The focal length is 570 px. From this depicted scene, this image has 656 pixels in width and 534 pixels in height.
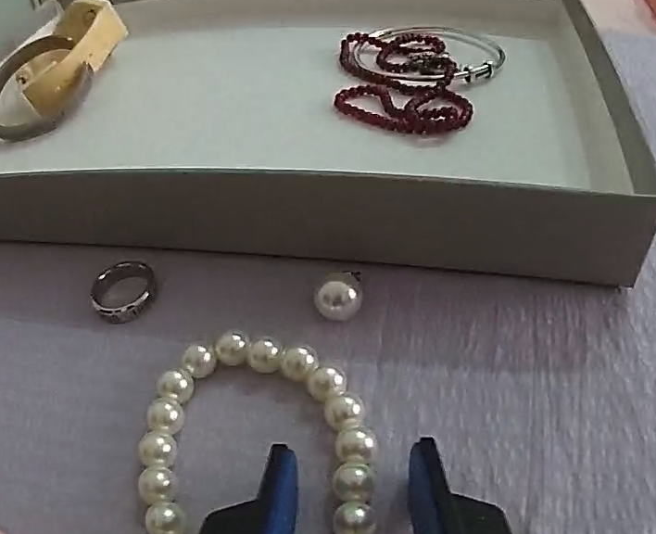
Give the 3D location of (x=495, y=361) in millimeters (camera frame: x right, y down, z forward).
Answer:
(44, 24, 144)

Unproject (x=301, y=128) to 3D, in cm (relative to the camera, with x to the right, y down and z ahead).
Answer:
(-1.1, -5.6, 22.8)

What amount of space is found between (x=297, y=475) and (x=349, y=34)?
8.68 inches

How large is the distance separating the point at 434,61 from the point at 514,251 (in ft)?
0.439

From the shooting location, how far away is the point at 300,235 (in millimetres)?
165

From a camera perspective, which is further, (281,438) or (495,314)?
(495,314)

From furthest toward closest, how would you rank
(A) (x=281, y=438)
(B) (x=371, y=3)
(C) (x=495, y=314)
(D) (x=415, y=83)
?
(B) (x=371, y=3) → (D) (x=415, y=83) → (C) (x=495, y=314) → (A) (x=281, y=438)

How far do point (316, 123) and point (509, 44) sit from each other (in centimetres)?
12.1

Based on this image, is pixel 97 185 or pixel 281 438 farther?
pixel 97 185

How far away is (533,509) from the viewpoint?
0.115 metres

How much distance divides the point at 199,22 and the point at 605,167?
24.9 centimetres

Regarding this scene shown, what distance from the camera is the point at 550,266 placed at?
0.506 feet

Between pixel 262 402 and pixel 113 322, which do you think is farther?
pixel 113 322

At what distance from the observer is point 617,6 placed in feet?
3.581

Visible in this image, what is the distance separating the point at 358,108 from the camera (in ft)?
0.746

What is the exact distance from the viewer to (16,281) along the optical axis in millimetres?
184

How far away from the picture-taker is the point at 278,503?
0.095 m

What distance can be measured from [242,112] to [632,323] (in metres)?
0.177

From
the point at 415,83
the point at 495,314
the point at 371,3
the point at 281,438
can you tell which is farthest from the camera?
the point at 371,3

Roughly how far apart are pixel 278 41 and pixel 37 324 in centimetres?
19.8

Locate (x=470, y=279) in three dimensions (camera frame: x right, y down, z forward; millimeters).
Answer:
(42, 3, 164)

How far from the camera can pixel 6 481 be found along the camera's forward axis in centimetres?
13.0

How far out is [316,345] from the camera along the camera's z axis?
6.02 inches
